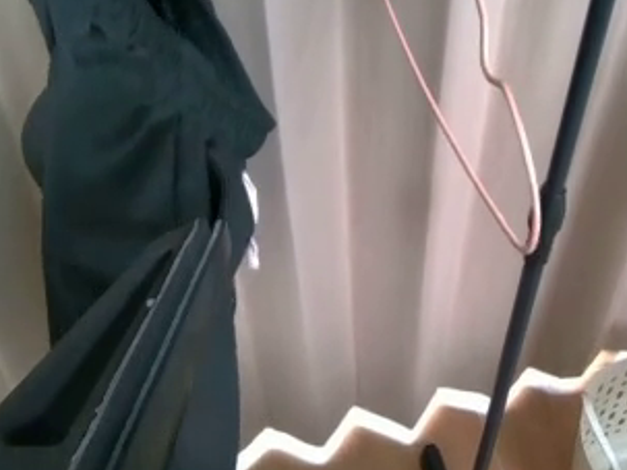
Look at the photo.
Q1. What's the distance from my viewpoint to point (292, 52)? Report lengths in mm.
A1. 832

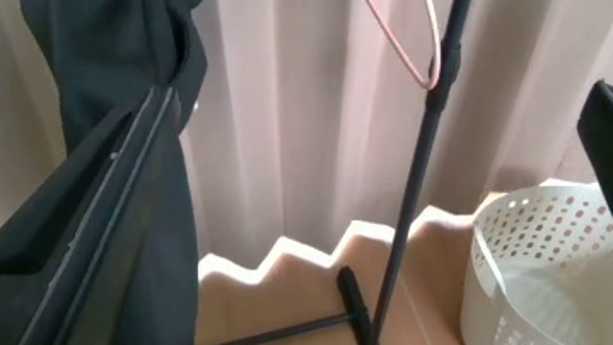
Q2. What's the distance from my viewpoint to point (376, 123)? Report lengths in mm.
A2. 1195

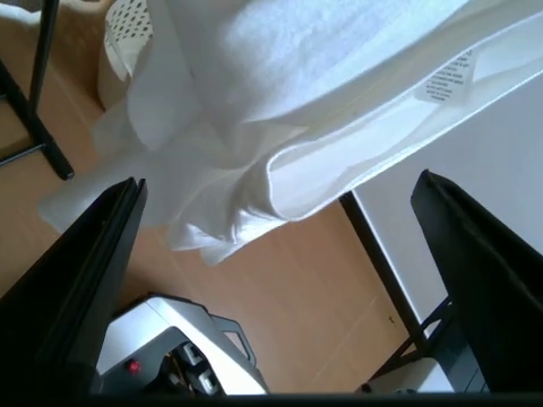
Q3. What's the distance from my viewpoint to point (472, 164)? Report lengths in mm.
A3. 1259

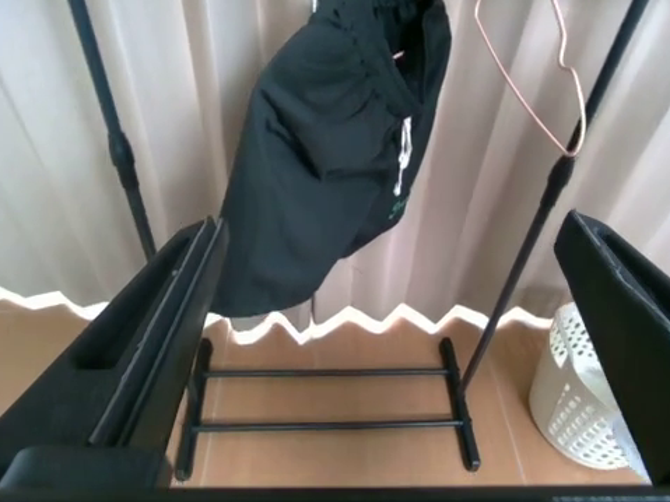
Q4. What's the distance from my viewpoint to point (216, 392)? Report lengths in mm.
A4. 1356

